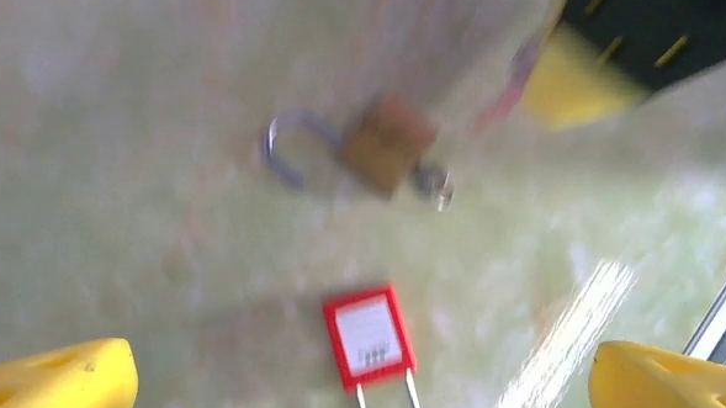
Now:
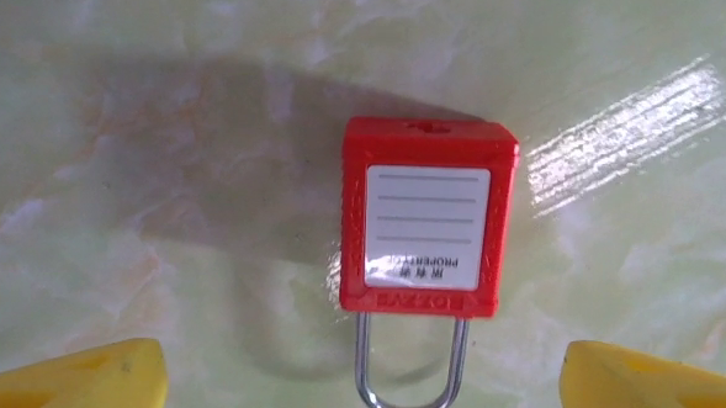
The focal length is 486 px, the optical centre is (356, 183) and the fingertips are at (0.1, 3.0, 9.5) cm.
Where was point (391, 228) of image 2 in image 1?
[354, 338]
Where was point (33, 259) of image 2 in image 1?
out of view
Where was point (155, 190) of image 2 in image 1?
[237, 375]
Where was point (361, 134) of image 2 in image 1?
[329, 303]
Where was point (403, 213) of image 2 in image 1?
[357, 329]
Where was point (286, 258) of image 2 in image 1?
[312, 388]
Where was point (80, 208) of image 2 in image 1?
[199, 401]
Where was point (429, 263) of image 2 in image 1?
[376, 348]
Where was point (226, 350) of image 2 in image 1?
out of view
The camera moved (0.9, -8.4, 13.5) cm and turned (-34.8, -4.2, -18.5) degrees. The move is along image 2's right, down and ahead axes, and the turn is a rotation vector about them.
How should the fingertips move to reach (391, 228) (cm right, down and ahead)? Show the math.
Match in image 1: (354, 338)
Lens distortion: small
Without the rotation = (354, 338) rotated by (34.8, 4.2, 18.5) degrees = (390, 36)
Shift in y = 36 - 228 = -192 px
Pixels from centre = 36 - 183 = -147 px
Depth = (focal length * move down - pixels from centre * move ahead) / shift = (486 * (-8.4) - (-147) * 13.5) / (-192) = (-4082.4 - (-1984.5)) / (-192) = -2097.9 / (-192) = 10.9 cm
Right of the camera = (x - centre x) * depth / focal length = (391 - 356) * 10.9 / 486 = 0.8 cm
Down from the camera = (y - centre y) * depth / focal length = (228 - 183) * 10.9 / 486 = 1.0 cm
Offset = (right, down, depth) - fingertips = (0.8, 1.0, 10.9) - (0.1, 3.0, 9.5) = (0.7, -2.0, 1.4) cm
Would the fingertips close on that exact spot? no
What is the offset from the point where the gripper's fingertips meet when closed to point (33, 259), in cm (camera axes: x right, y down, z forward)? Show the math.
Match in image 1: out of view, so can't triangulate
Depth ≈ 14.2 cm
Right of the camera = (x - centre x) * depth / focal length = (33 - 356) * 14.2 / 486 = -9.4 cm
Down from the camera = (y - centre y) * depth / focal length = (259 - 183) * 14.2 / 486 = 2.2 cm
Offset = (right, down, depth) - fingertips = (-9.4, 2.2, 14.2) - (0.1, 3.0, 9.5) = (-9.5, -0.8, 4.7) cm
Would the fingertips close on that exact spot? no
